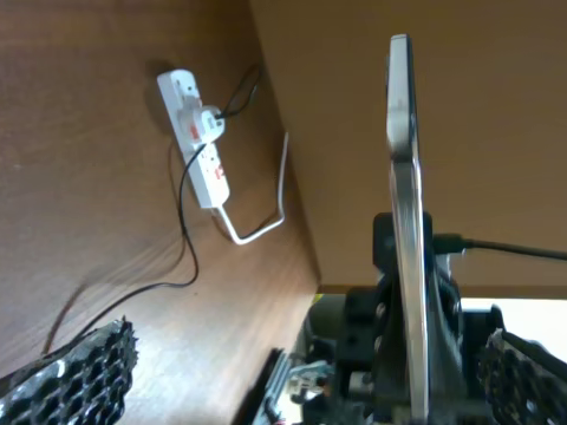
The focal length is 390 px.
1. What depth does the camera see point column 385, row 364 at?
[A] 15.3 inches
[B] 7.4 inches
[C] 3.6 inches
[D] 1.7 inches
B
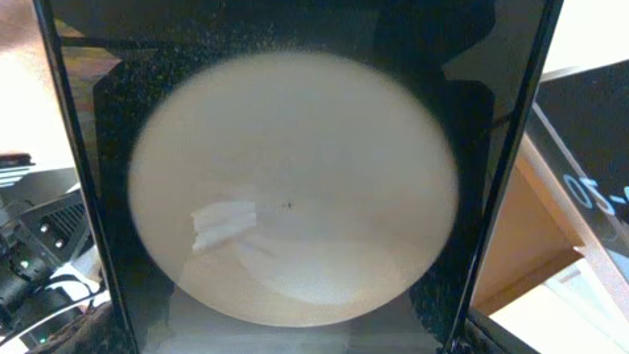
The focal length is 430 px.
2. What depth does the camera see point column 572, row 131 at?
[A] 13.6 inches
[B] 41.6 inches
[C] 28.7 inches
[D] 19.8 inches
C
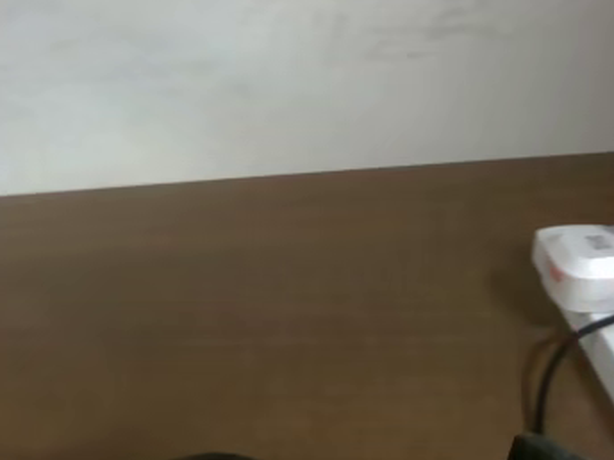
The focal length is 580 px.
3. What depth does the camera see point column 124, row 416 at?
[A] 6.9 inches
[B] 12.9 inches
B
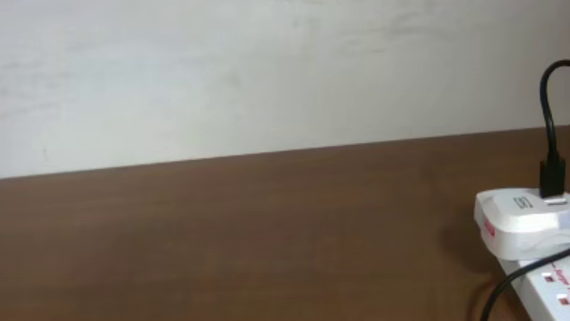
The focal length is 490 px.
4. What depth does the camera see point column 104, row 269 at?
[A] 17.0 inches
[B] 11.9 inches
A
